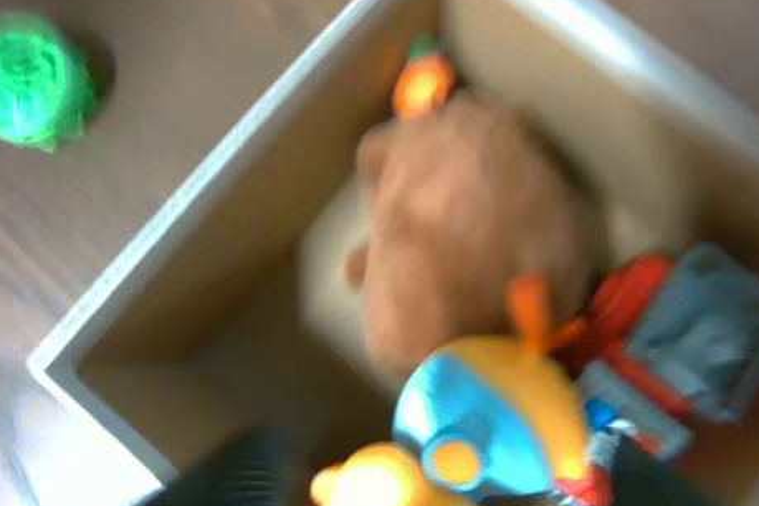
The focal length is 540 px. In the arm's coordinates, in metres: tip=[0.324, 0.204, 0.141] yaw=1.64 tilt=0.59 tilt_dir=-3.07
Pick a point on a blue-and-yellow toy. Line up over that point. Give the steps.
Blue-and-yellow toy: pixel (490, 424)
Where the gripper would land: (431, 440)
Gap right in the image ≈ 0.015 m
Gap up in the image ≈ 0.003 m
Image right, in the arm's axes = (cos(yaw), sin(yaw)) = (cos(1.64), sin(1.64)) = (-0.069, 0.998)
Image up, in the arm's axes = (-sin(yaw), cos(yaw)) = (-0.998, -0.069)
Move = gap right × image right + gap up × image up = 0.015 × (-0.069, 0.998) + 0.003 × (-0.998, -0.069) = (-0.004, 0.015) m
Goal = tip + move = (0.324, 0.204) + (-0.004, 0.015) = (0.320, 0.219) m
Length of the move = √((-0.004)² + 0.015²) = 0.016 m
Already lined up (within 0.02 m)? 0.016 < 0.02, so yes
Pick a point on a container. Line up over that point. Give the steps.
Container: pixel (202, 346)
Where the gripper would land: (431, 440)
Gap right in the image ≈ -0.100 m
Gap up in the image ≈ 0.024 m
Image right, in the arm's axes = (cos(yaw), sin(yaw)) = (cos(1.64), sin(1.64)) = (-0.069, 0.998)
Image up, in the arm's axes = (-sin(yaw), cos(yaw)) = (-0.998, -0.069)
Move = gap right × image right + gap up × image up = -0.100 × (-0.069, 0.998) + 0.024 × (-0.998, -0.069) = (-0.017, -0.101) m
Goal = tip + move = (0.324, 0.204) + (-0.017, -0.101) = (0.307, 0.103) m
Length of the move = √((-0.017)² + (-0.101)²) = 0.102 m
Already lined up (within 0.02 m)? 0.102 ≥ 0.02, so no
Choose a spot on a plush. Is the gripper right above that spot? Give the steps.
Plush: pixel (475, 205)
Where the gripper would land: (431, 440)
Gap right in the image ≈ 0.013 m
Gap up in the image ≈ 0.066 m
Image right, in the arm's axes = (cos(yaw), sin(yaw)) = (cos(1.64), sin(1.64)) = (-0.069, 0.998)
Image up, in the arm's axes = (-sin(yaw), cos(yaw)) = (-0.998, -0.069)
Move = gap right × image right + gap up × image up = 0.013 × (-0.069, 0.998) + 0.066 × (-0.998, -0.069) = (-0.067, 0.008) m
Goal = tip + move = (0.324, 0.204) + (-0.067, 0.008) = (0.257, 0.212) m
Length of the move = √((-0.067)² + 0.008²) = 0.067 m
Lined up (within 0.02 m)? 0.067 ≥ 0.02, so no
